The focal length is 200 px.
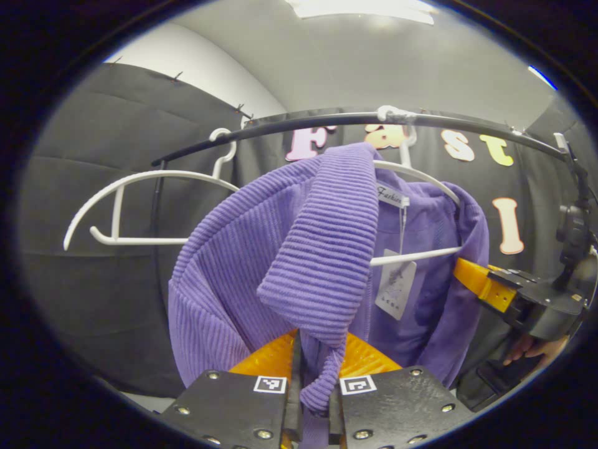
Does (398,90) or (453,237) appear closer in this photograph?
(453,237)

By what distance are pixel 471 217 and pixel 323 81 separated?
2.646m

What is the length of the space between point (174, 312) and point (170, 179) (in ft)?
3.197

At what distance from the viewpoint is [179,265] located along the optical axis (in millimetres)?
107

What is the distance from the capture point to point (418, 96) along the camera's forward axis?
170.3 centimetres

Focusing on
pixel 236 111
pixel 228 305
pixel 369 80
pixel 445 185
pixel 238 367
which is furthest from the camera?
pixel 369 80

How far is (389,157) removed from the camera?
2.869 feet

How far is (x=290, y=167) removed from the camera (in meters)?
0.134

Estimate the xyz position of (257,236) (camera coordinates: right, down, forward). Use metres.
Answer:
(-0.026, 0.008, 0.122)

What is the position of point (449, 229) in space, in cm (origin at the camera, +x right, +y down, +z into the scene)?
(20.3, 0.8, 21.4)

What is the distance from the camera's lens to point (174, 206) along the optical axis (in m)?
0.857

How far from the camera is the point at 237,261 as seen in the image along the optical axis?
119 millimetres

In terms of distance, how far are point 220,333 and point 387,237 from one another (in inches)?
6.98

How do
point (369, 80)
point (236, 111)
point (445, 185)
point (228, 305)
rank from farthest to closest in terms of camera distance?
point (369, 80) > point (236, 111) > point (445, 185) > point (228, 305)

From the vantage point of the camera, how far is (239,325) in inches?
4.54

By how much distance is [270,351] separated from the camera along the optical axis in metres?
0.093

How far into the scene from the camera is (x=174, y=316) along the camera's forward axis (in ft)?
0.325

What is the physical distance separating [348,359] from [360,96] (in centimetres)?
296.7

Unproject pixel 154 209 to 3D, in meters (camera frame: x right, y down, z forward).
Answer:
(-0.317, -0.037, 0.353)

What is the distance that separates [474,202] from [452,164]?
0.815m

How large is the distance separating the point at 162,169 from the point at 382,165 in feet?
1.443

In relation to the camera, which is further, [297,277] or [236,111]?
[236,111]

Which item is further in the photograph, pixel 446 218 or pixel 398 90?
pixel 398 90
